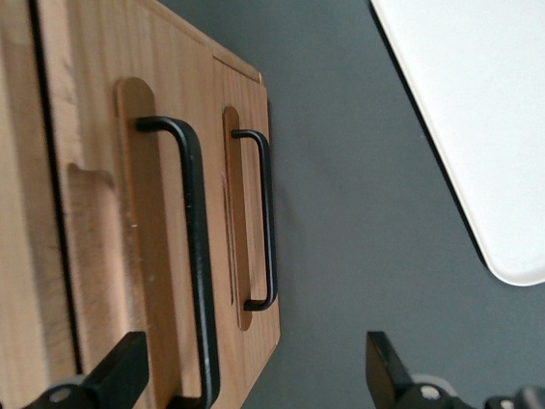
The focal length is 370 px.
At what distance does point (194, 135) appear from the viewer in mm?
193

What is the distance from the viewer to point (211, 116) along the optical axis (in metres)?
0.294

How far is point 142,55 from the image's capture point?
0.206 meters

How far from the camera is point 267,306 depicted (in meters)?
0.343

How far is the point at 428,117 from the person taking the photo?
402 millimetres

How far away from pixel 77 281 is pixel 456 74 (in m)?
0.398

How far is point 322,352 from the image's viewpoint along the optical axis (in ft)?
1.559

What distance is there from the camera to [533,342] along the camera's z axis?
0.400m

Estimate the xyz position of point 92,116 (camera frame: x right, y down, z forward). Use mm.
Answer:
(-81, -40, 168)

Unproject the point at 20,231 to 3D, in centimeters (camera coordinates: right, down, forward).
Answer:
(-10.1, 1.1, 14.9)

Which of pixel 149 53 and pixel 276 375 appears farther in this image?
pixel 276 375

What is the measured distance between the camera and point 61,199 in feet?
0.540

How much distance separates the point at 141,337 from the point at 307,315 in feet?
1.200

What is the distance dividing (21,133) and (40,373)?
0.329 feet

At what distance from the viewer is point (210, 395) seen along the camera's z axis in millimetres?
198

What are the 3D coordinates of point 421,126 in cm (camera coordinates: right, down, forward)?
(16.3, -8.5, 40.7)

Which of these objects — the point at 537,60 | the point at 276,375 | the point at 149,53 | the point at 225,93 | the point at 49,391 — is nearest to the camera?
the point at 49,391

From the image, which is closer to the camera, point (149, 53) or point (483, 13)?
point (149, 53)

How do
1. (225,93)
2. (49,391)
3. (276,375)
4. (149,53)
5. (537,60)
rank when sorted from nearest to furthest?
1. (49,391)
2. (149,53)
3. (225,93)
4. (537,60)
5. (276,375)

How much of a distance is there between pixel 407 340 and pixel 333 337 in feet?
0.295

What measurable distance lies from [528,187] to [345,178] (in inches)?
7.48
